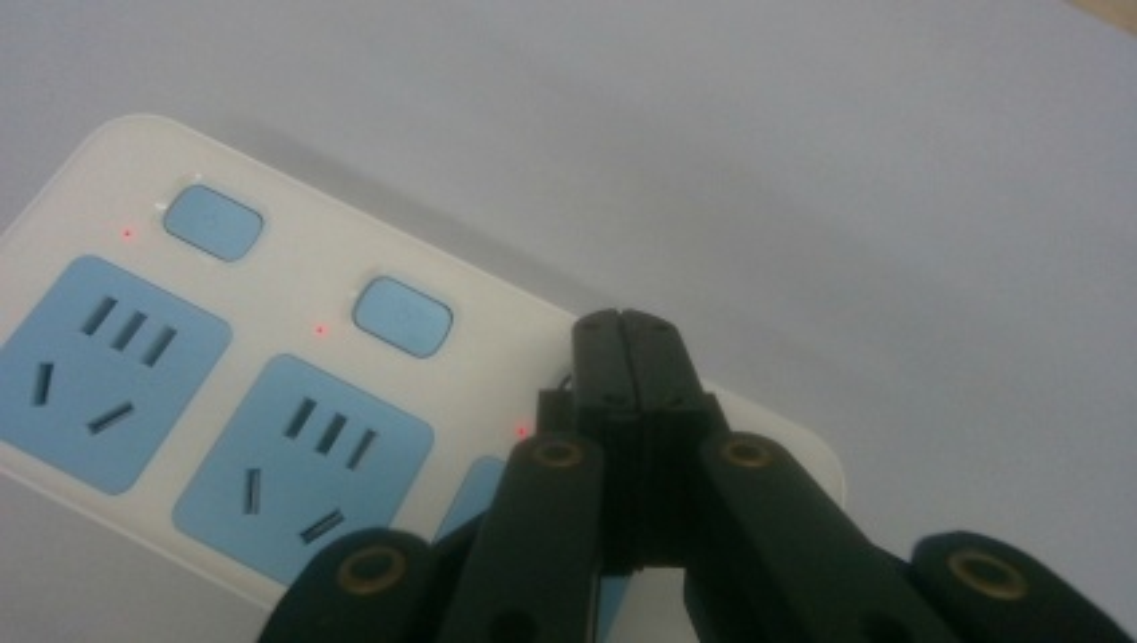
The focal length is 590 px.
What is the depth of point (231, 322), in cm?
10.8
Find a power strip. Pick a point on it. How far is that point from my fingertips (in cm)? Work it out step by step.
Where the fingertips would meet: at (613, 355), depth: about 11.2 cm
Power strip: at (274, 373), depth: about 10.7 cm
Ahead = object depth - fingertip depth = 10.7 - 11.2 = -0.5 cm
Right of the fingertips: about -6.3 cm
Down from the fingertips: about 0.3 cm
Total distance = sqrt(ahead^2 + right^2 + down^2) = sqrt((-0.5)^2 + (-6.3)^2 + 0.3^2) = 6.3 cm
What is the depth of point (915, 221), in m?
0.163
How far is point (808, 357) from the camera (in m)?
0.149
